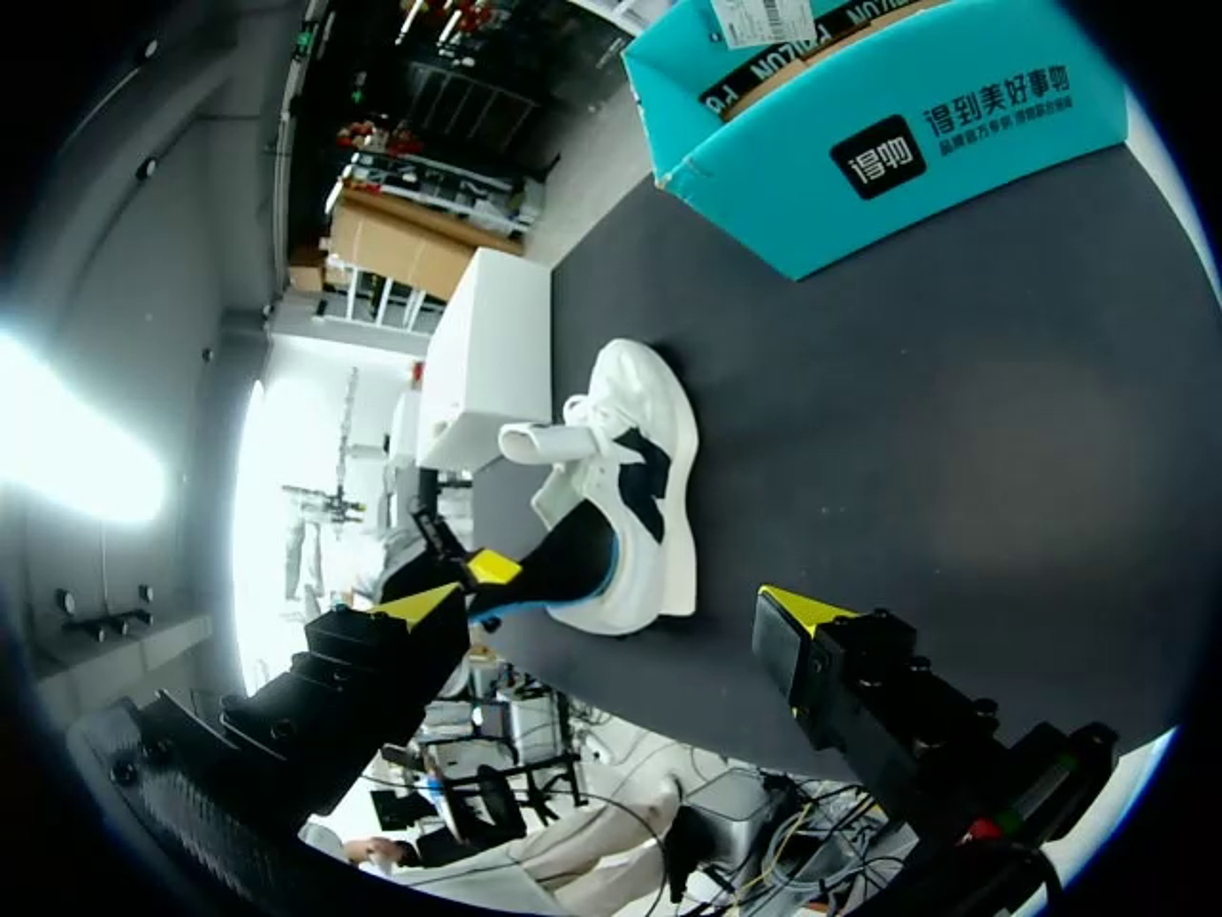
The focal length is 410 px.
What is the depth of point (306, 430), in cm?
372.2
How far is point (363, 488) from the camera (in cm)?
386.9
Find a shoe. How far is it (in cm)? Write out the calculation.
Position in the image: (625, 444)
Endpoints: (587, 394), (652, 620)
Size in pixels = √((652 - 587)² + (620 - 394)²) = 235 px
True size ≈ 21.1 cm
Distance from the camera = focal length · true size / size in pixels = 410 · 21.1 / 235 = 36.8 cm
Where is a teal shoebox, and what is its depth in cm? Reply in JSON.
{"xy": [846, 163], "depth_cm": 16.7}
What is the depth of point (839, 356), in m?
0.262
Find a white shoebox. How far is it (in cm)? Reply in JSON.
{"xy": [489, 348], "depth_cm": 56.6}
